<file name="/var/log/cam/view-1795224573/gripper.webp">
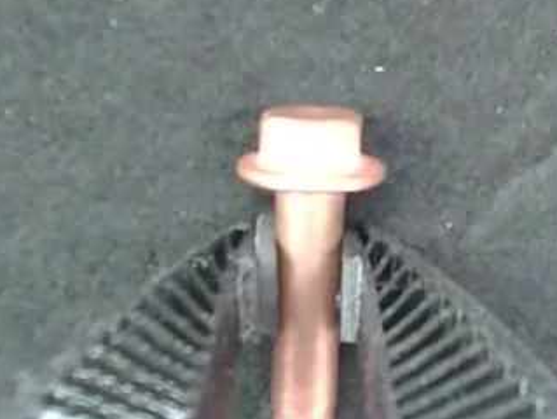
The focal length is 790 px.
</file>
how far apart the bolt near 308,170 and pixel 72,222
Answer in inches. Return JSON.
{"result_in": 2.1}
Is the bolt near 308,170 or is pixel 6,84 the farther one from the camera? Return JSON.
{"result": "pixel 6,84"}
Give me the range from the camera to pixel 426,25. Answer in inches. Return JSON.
{"result_in": 5.2}
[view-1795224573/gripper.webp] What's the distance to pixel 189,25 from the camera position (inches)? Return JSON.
{"result_in": 5.4}
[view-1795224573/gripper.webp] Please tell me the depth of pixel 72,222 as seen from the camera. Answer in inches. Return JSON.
{"result_in": 5.9}
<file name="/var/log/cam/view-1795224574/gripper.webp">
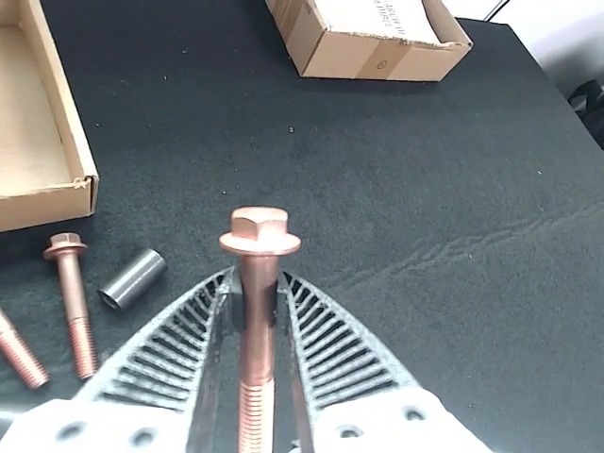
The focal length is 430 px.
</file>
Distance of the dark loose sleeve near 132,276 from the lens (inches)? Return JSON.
{"result_in": 8.8}
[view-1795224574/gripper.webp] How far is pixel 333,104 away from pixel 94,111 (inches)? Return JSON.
{"result_in": 8.0}
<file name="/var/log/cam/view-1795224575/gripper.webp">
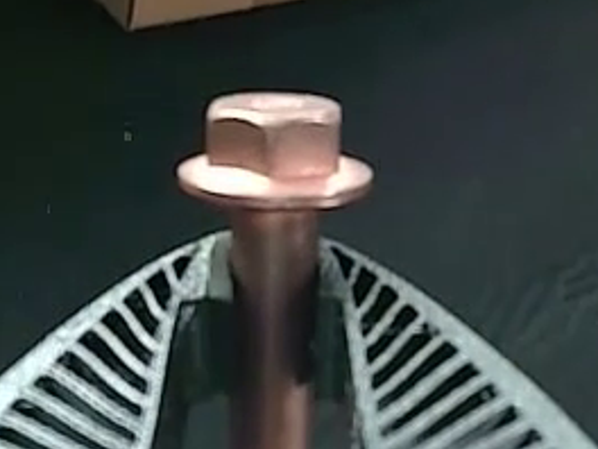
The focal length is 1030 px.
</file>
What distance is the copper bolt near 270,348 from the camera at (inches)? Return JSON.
{"result_in": 4.9}
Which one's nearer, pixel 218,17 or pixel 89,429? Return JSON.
{"result": "pixel 89,429"}
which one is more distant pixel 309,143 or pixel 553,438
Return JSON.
{"result": "pixel 309,143"}
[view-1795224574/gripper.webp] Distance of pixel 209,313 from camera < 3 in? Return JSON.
{"result": false}
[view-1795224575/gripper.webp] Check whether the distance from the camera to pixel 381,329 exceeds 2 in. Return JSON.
{"result": true}
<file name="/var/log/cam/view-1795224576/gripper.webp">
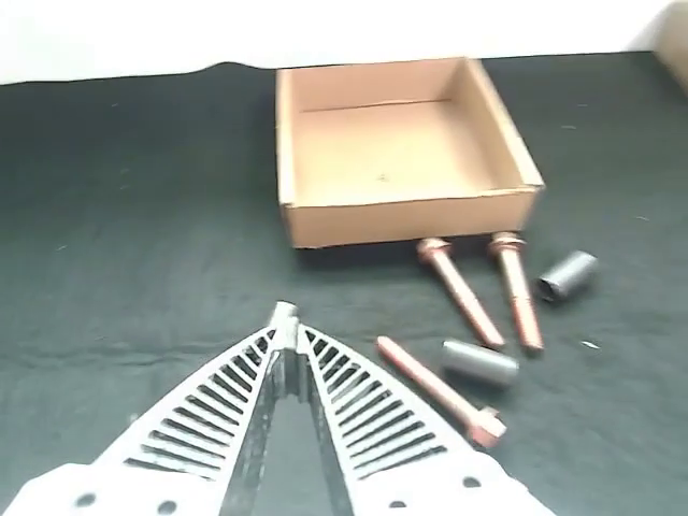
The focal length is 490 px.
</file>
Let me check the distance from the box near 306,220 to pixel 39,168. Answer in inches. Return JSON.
{"result_in": 8.3}
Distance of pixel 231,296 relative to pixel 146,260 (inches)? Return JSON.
{"result_in": 2.4}
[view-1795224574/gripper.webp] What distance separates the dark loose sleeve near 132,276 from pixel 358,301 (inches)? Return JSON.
{"result_in": 5.8}
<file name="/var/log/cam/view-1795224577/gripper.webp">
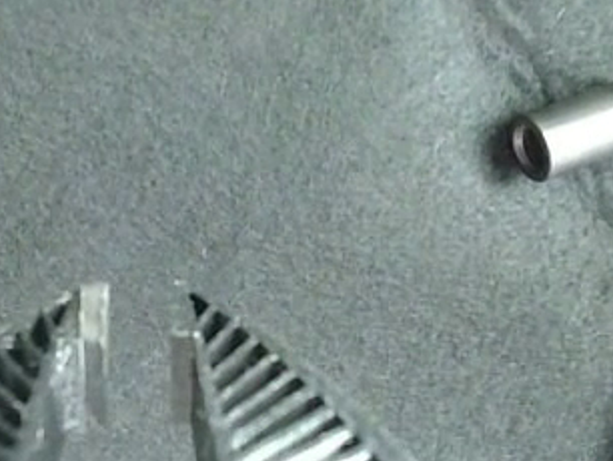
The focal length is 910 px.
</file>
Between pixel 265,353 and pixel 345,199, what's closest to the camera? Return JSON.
{"result": "pixel 265,353"}
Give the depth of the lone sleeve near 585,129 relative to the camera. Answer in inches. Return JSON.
{"result_in": 8.7}
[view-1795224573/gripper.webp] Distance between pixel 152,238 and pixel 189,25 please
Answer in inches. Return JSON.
{"result_in": 1.6}
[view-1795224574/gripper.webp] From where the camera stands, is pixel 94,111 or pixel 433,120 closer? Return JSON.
{"result": "pixel 94,111"}
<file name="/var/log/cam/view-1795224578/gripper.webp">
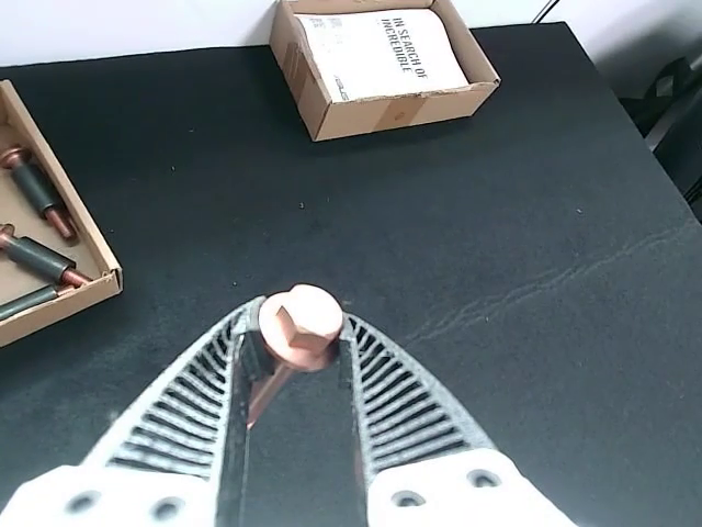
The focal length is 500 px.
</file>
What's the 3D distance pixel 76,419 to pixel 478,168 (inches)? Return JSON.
{"result_in": 16.2}
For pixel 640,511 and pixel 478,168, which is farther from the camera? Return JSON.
{"result": "pixel 478,168"}
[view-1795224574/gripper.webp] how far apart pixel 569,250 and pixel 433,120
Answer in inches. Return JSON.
{"result_in": 7.4}
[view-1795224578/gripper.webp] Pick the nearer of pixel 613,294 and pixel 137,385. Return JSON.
{"result": "pixel 137,385"}
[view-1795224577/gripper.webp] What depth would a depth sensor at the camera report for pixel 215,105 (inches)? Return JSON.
{"result_in": 8.4}
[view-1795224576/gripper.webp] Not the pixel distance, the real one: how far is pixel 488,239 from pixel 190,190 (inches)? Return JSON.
{"result_in": 8.1}
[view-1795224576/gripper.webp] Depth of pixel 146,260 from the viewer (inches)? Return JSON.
{"result_in": 11.9}
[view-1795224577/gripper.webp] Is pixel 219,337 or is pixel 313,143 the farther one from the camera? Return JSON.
{"result": "pixel 313,143"}
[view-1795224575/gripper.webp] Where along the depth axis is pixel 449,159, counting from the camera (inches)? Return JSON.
{"result_in": 18.0}
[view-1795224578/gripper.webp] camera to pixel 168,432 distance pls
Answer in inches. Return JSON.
{"result_in": 3.5}
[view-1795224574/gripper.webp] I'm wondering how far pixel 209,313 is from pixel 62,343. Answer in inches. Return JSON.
{"result_in": 5.5}
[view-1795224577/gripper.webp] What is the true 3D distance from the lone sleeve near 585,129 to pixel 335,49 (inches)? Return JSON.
{"result_in": 2.4}
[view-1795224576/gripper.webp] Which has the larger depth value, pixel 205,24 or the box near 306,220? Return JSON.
{"result": "pixel 205,24"}
